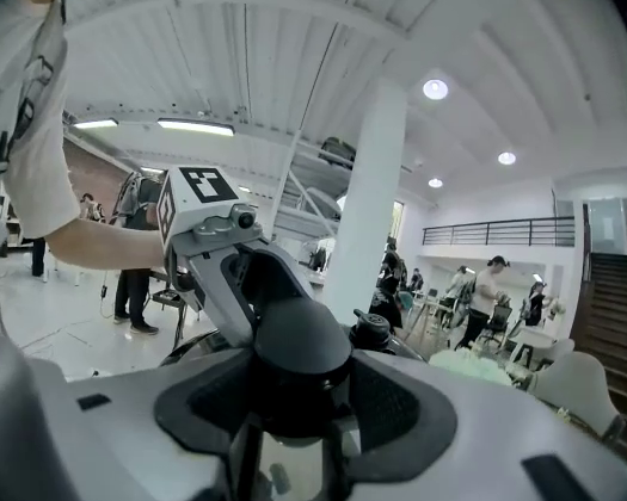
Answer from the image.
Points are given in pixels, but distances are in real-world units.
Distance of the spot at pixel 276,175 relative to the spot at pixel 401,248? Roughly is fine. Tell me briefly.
It's about 16 ft.
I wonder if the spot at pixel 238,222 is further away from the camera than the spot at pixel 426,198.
No
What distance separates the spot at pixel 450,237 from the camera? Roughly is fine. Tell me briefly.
Somewhere near 18 ft.
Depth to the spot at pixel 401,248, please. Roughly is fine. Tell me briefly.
That's 21 ft.
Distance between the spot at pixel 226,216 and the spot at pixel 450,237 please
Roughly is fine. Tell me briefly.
24 ft
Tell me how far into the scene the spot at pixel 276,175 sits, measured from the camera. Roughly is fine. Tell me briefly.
13 ft or so.
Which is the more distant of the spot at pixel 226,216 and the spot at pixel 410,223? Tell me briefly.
The farther one is the spot at pixel 410,223.
